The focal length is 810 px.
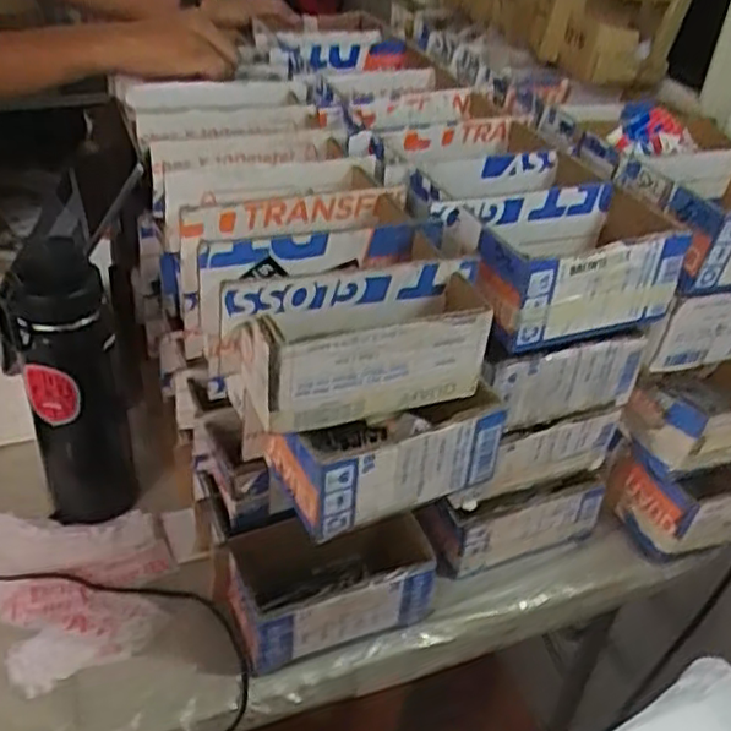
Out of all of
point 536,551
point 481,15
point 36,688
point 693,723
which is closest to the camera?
point 693,723

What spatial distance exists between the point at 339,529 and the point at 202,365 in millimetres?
219

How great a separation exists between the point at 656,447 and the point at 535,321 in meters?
0.21

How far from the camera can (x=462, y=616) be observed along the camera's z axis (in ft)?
2.37

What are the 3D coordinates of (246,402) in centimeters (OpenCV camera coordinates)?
(-8.5, 2.6, 58.5)

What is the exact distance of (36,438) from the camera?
843 millimetres

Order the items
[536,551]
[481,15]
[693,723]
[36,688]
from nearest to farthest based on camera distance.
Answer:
1. [693,723]
2. [36,688]
3. [536,551]
4. [481,15]

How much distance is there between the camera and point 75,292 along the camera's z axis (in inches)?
24.42

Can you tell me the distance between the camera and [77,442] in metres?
0.84

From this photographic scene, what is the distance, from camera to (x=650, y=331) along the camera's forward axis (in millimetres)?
702

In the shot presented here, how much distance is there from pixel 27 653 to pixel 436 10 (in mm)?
833

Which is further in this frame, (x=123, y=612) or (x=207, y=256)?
(x=123, y=612)

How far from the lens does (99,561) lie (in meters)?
0.74

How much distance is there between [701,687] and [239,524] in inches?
14.22

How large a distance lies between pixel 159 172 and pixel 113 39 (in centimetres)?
13.1

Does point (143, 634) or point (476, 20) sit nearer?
point (143, 634)

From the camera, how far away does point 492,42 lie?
96.9 centimetres

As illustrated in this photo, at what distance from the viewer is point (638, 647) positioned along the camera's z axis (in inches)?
39.49

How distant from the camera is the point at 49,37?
666 mm

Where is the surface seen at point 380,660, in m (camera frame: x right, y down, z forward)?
(0.012, 0.249, 0.687)

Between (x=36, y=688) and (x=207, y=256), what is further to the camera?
(x=36, y=688)

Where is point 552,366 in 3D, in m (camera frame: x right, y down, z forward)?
(0.149, 0.001, 0.644)

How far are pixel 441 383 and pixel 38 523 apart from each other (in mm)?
442
